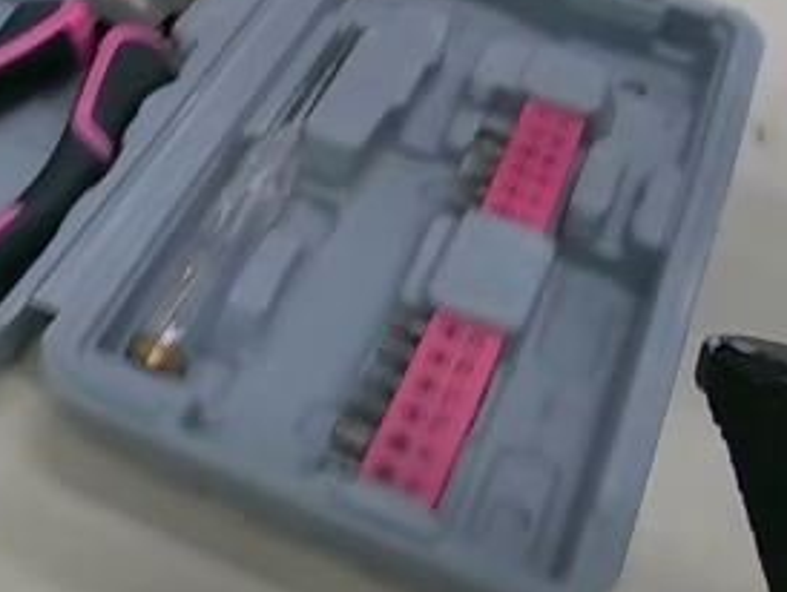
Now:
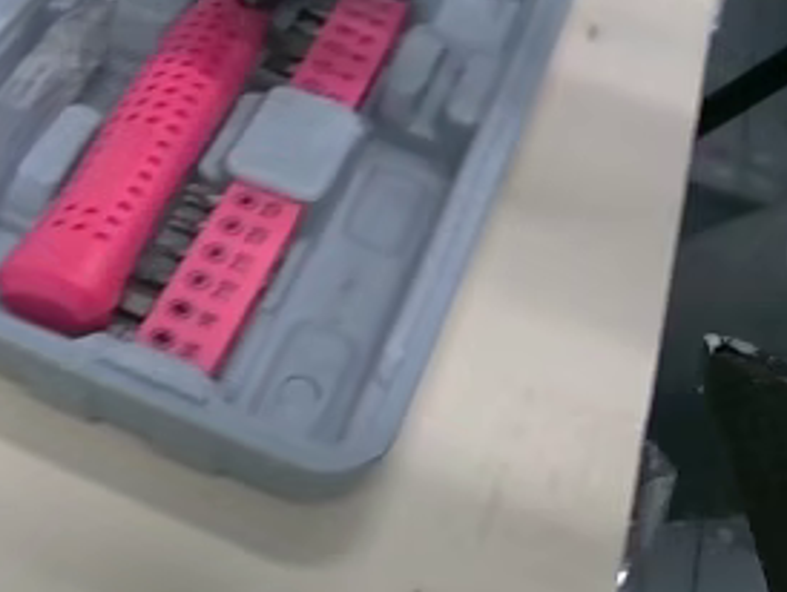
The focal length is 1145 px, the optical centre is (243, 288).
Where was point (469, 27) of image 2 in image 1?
[643, 139]
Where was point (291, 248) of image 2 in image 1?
[494, 376]
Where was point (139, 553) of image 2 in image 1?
out of view
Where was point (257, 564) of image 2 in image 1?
out of view
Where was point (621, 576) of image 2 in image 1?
out of view
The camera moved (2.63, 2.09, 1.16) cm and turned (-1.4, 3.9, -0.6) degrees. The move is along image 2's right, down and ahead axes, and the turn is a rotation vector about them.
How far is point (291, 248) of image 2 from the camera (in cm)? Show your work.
Match in image 1: (494, 376)
Lens distortion: small
Corrected for the turn = (494, 376) rotated by (1.4, -3.9, 0.6) degrees = (412, 349)
Disparity in x = 412 - 291 = 121 px
Pixels from centre = 412 - 243 = 169 px
Depth = (focal length * move right - pixels from centre * move ahead) / disparity = (1145 * 2.63 - 169 * 1.16) / 121 = (3011.35 - 196.04) / 121 = 2815.31 / 121 = 23.3 cm
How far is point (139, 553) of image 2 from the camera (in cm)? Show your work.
Match in image 1: out of view, so can't triangulate
Depth ~ 19.5 cm
